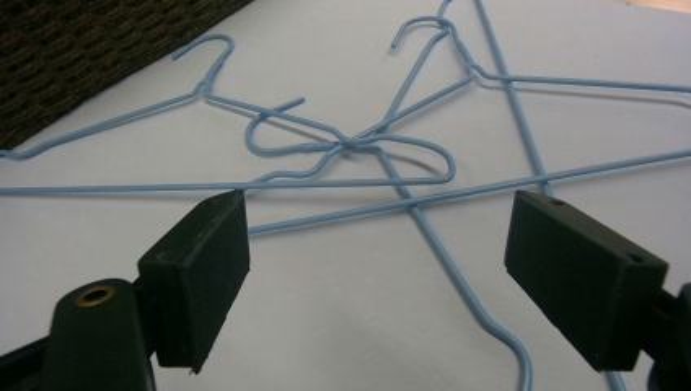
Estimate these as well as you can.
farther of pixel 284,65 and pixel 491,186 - Pixel 284,65.
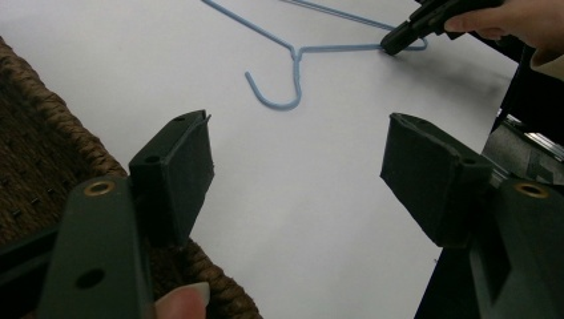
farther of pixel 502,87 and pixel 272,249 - Pixel 502,87.
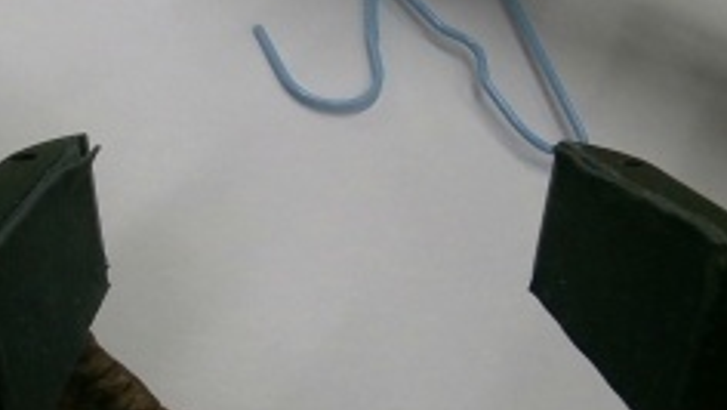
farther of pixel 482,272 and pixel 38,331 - Pixel 482,272.
